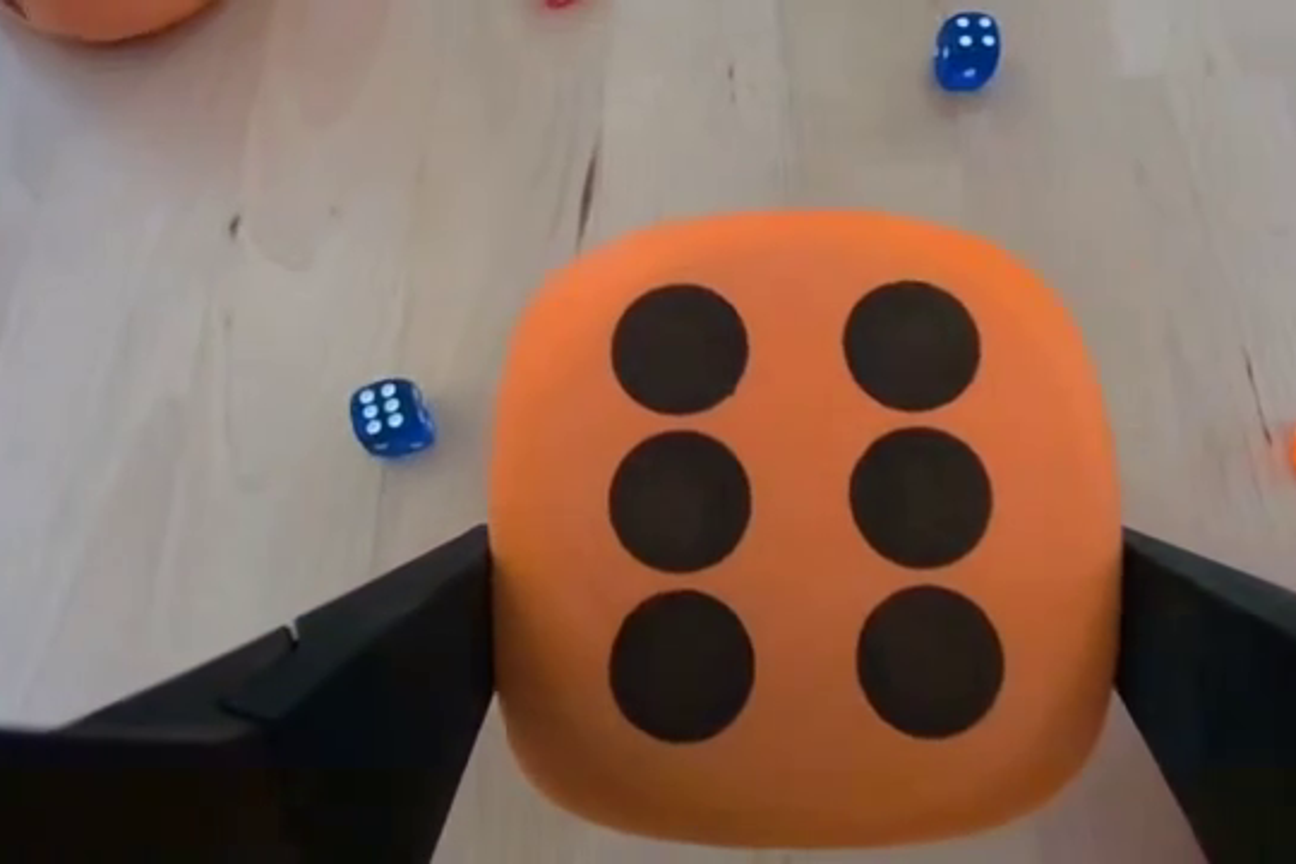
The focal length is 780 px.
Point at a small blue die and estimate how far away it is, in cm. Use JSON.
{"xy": [392, 421], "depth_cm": 16.8}
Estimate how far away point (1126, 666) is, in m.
0.096
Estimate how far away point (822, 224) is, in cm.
9.9
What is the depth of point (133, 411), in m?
0.178
